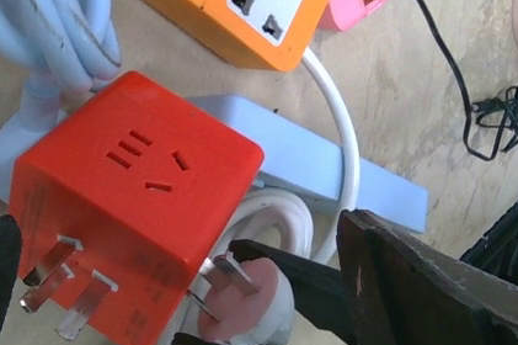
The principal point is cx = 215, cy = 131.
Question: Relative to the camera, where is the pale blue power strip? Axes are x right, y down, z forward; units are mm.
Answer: (40, 10, 238)

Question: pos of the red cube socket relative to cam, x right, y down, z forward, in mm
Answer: (-24, 15, 155)

